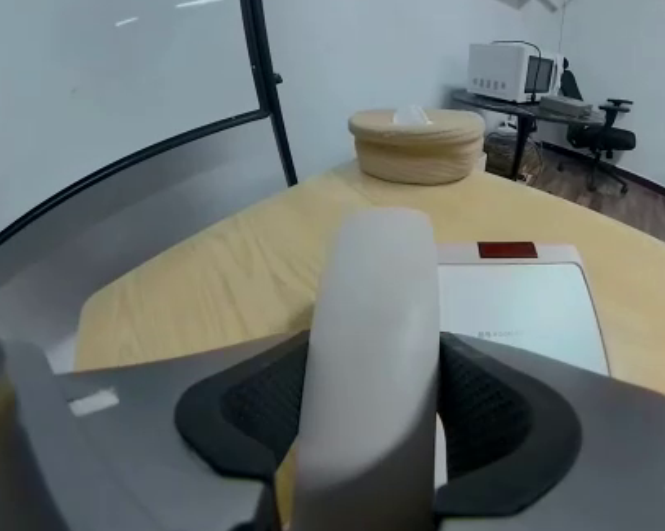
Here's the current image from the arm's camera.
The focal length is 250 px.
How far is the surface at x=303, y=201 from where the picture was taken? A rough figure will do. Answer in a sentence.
It's about 35cm away.
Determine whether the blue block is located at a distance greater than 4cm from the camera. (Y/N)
The camera can't see the blue block from here.
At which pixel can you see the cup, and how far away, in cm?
I can't tell, because I don't see any cup.
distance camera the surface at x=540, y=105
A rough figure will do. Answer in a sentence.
That's 68cm.
